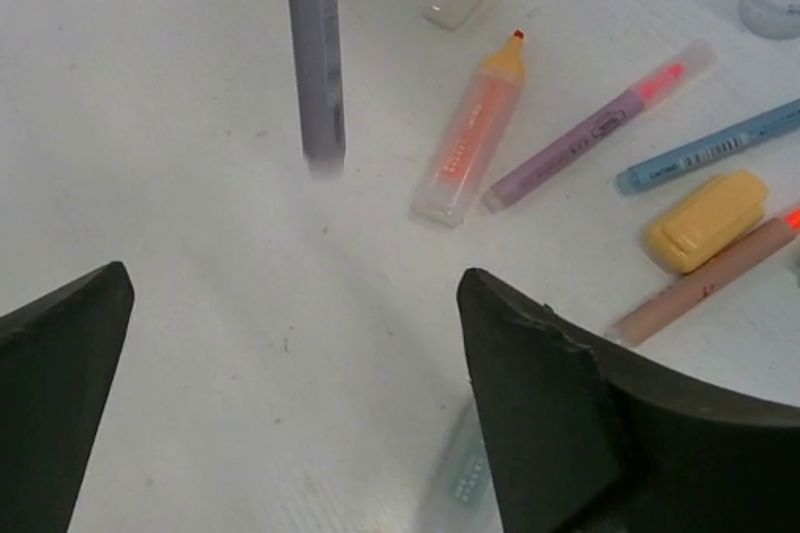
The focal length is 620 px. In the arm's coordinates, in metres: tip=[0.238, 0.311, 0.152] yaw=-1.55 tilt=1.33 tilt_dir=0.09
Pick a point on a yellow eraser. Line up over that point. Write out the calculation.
Yellow eraser: at (723, 208)
Where the gripper would land: (385, 377)
Offset right in the picture ≈ 0.139 m
Offset up in the picture ≈ 0.055 m
Picture right, in the arm's axes = (cos(yaw), sin(yaw)) = (cos(-1.55), sin(-1.55)) = (0.021, -1.000)
Picture up, in the arm's axes = (-sin(yaw), cos(yaw)) = (1.000, 0.021)
Move = offset right * picture right + offset up * picture up = 0.139 * (0.021, -1.000) + 0.055 * (1.000, 0.021) = (0.058, -0.138) m
Target = tip + move = (0.238, 0.311) + (0.058, -0.138) = (0.296, 0.173) m
Length of the move = sqrt(0.058^2 + (-0.138)^2) = 0.150 m
Lined up before the move (within 0.02 m)? 0.150 >= 0.02, so no
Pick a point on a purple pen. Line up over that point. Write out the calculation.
Purple pen: at (695, 55)
Where the gripper would land: (385, 377)
Offset right in the picture ≈ 0.148 m
Offset up in the picture ≈ 0.131 m
Picture right, in the arm's axes = (cos(yaw), sin(yaw)) = (cos(-1.55), sin(-1.55)) = (0.021, -1.000)
Picture up, in the arm's axes = (-sin(yaw), cos(yaw)) = (1.000, 0.021)
Move = offset right * picture right + offset up * picture up = 0.148 * (0.021, -1.000) + 0.131 * (1.000, 0.021) = (0.134, -0.145) m
Target = tip + move = (0.238, 0.311) + (0.134, -0.145) = (0.372, 0.166) m
Length of the move = sqrt(0.134^2 + (-0.145)^2) = 0.197 m
Lined up before the move (within 0.02 m)? 0.197 >= 0.02, so no
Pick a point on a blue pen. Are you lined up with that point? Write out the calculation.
Blue pen: at (789, 117)
Where the gripper would land: (385, 377)
Offset right in the picture ≈ 0.174 m
Offset up in the picture ≈ 0.094 m
Picture right, in the arm's axes = (cos(yaw), sin(yaw)) = (cos(-1.55), sin(-1.55)) = (0.021, -1.000)
Picture up, in the arm's axes = (-sin(yaw), cos(yaw)) = (1.000, 0.021)
Move = offset right * picture right + offset up * picture up = 0.174 * (0.021, -1.000) + 0.094 * (1.000, 0.021) = (0.098, -0.172) m
Target = tip + move = (0.238, 0.311) + (0.098, -0.172) = (0.336, 0.139) m
Length of the move = sqrt(0.098^2 + (-0.172)^2) = 0.198 m
Lined up (within 0.02 m)? 0.198 >= 0.02, so no
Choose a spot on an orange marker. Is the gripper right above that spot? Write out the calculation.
Orange marker: at (447, 190)
Where the gripper would land: (385, 377)
Offset right in the picture ≈ 0.034 m
Offset up in the picture ≈ 0.078 m
Picture right, in the arm's axes = (cos(yaw), sin(yaw)) = (cos(-1.55), sin(-1.55)) = (0.021, -1.000)
Picture up, in the arm's axes = (-sin(yaw), cos(yaw)) = (1.000, 0.021)
Move = offset right * picture right + offset up * picture up = 0.034 * (0.021, -1.000) + 0.078 * (1.000, 0.021) = (0.079, -0.032) m
Target = tip + move = (0.238, 0.311) + (0.079, -0.032) = (0.317, 0.279) m
Length of the move = sqrt(0.079^2 + (-0.032)^2) = 0.085 m
Lined up (within 0.02 m)? 0.085 >= 0.02, so no
